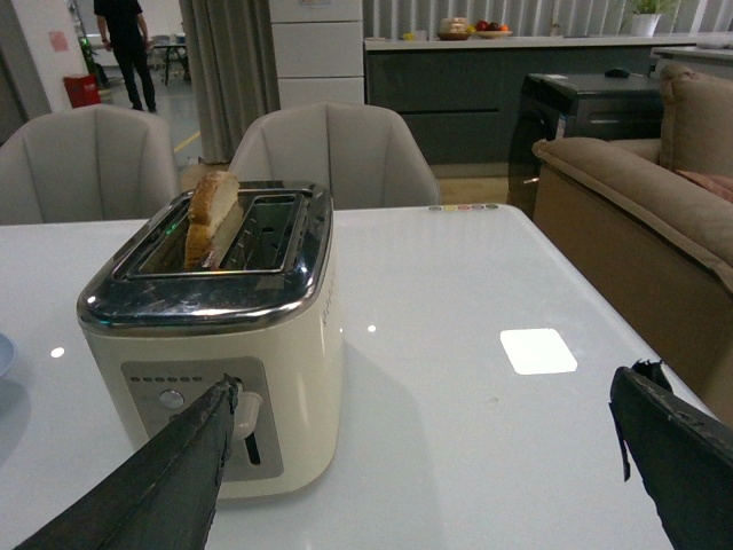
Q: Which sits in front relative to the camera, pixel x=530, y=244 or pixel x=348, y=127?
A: Pixel x=530, y=244.
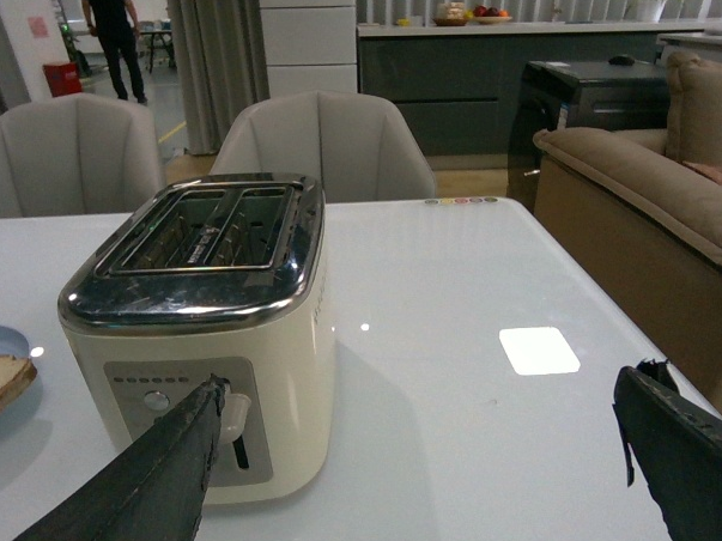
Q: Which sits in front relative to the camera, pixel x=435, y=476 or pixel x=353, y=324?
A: Pixel x=435, y=476.
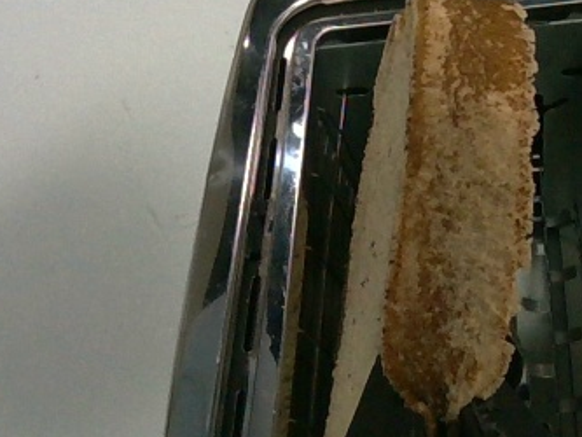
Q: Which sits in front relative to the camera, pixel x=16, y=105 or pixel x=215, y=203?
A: Pixel x=215, y=203.
